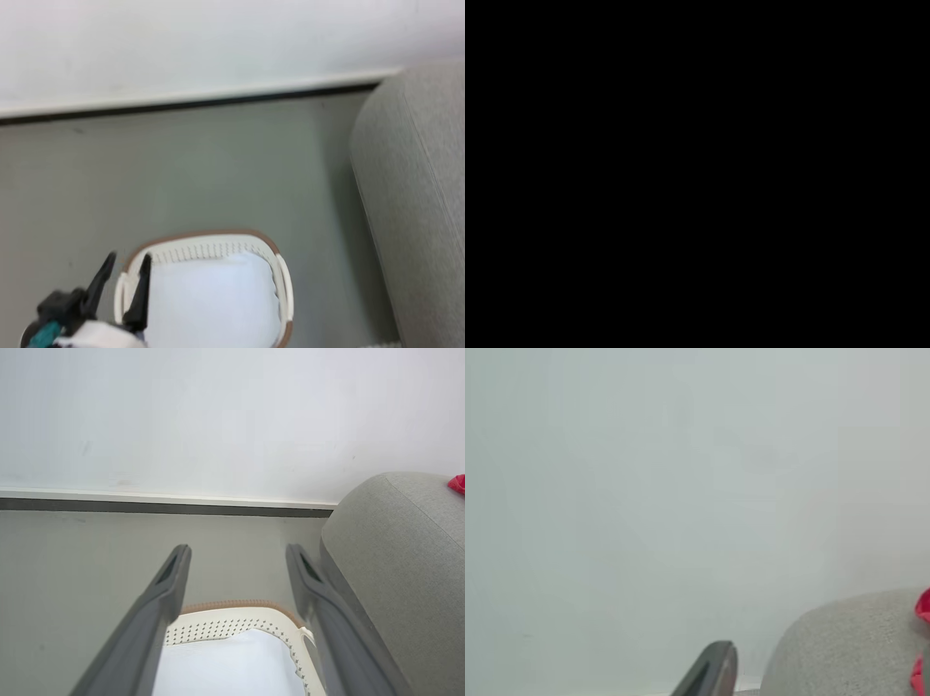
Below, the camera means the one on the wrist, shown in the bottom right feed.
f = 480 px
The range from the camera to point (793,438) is 642 millimetres.
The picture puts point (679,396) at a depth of 639 millimetres.
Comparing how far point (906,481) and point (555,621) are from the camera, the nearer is point (906,481).
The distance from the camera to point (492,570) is 721 millimetres.
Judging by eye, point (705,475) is 664 millimetres from the camera.
